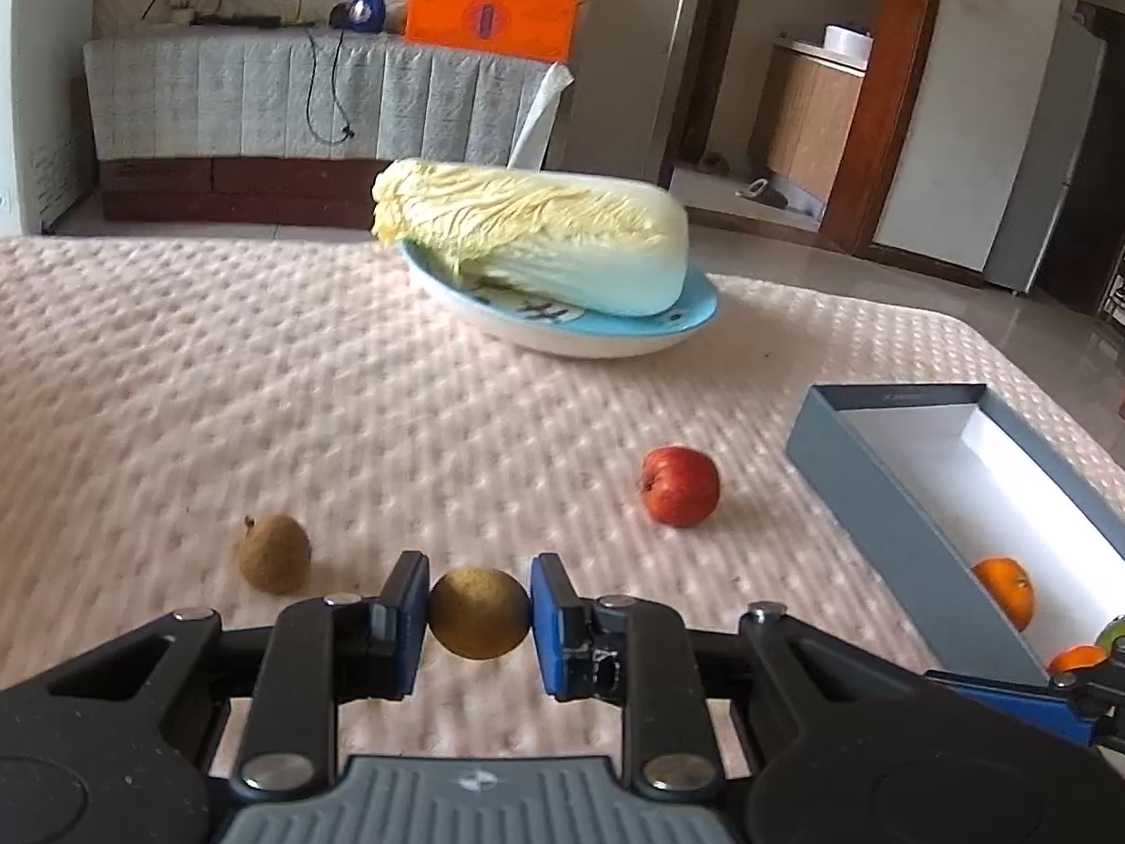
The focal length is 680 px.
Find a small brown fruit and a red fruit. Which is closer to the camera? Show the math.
Small brown fruit: pixel (272, 553), depth ≈ 21.4 cm
Red fruit: pixel (676, 478), depth ≈ 26.6 cm
Comparison: 21.4 < 26.6
Closer: small brown fruit
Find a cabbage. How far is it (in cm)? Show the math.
Pixel: (601, 244)
Edges: (375, 218), (687, 255)
Span in pixels = √((687 - 375)² + (255 - 218)²) = 314 px
Actual span ≈ 19.2 cm
Distance from the camera = focal length · actual span / span in pixels = 680 · 19.2 / 314 = 41.6 cm
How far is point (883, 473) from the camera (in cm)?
26.2
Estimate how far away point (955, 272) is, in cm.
256.8
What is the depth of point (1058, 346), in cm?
226.7
